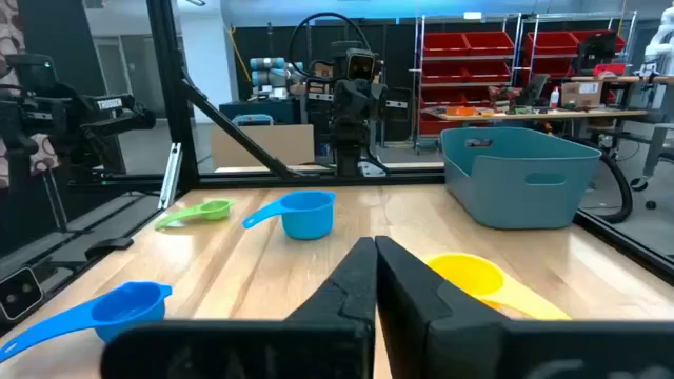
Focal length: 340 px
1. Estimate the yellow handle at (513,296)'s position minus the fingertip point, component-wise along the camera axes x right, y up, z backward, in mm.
[147, -76, -196]
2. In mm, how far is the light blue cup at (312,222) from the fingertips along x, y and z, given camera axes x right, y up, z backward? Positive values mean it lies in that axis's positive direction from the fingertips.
[-49, -27, -393]
